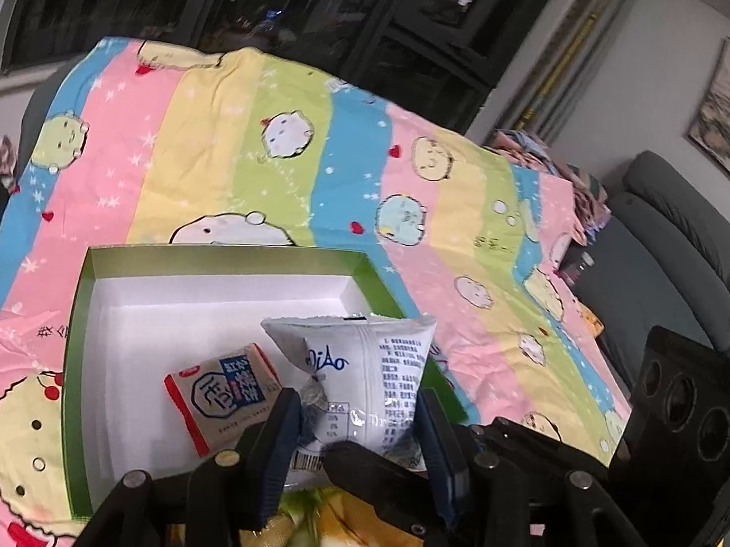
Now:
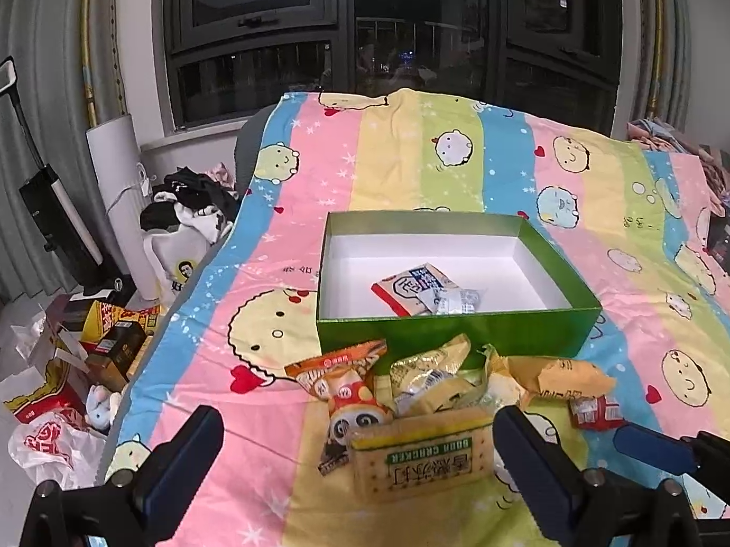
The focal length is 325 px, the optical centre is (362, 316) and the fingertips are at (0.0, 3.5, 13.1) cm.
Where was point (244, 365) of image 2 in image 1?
[17, 523]
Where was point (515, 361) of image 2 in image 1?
[350, 504]
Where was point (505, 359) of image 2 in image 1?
[337, 502]
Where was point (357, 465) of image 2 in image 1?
out of view
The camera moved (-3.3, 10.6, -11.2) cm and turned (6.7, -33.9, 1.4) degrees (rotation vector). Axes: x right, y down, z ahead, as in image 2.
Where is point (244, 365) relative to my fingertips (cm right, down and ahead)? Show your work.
Match in image 1: (17, 523)
Lens distortion: too large to triangulate
Estimated depth ≈ 28.3 cm
Right of the camera ≈ -10.8 cm
Down from the camera ≈ 4.6 cm
From the fingertips = (right, down, depth) − fingertips = (-10.8, 4.6, 28.3) − (0.0, 3.5, 13.1) = (-10.8, 1.1, 15.2) cm
Is that point where the fingertips would close? no
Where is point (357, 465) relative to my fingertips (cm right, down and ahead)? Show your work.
Match in image 1: out of view, so can't triangulate
Estimated depth ≈ 20.2 cm
Right of the camera ≈ -0.3 cm
Down from the camera ≈ 10.0 cm
From the fingertips = (right, down, depth) − fingertips = (-0.3, 10.0, 20.2) − (0.0, 3.5, 13.1) = (-0.3, 6.5, 7.1) cm
Is that point where the fingertips would close? no
